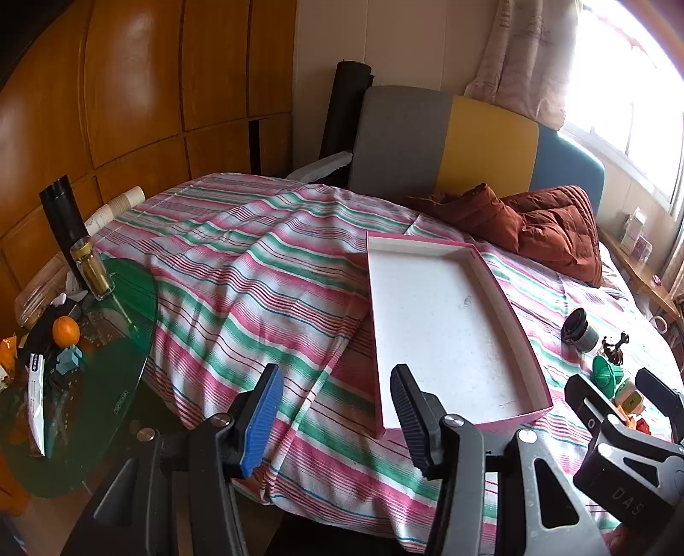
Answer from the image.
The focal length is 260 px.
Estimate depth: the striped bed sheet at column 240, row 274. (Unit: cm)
34.7 cm
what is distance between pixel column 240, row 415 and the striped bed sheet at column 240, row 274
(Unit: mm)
296 mm
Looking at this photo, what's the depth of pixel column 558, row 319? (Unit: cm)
32.4 cm
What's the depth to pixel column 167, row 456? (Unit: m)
0.058 m
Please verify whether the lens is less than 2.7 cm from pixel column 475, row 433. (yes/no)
no
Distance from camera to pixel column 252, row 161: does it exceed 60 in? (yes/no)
no
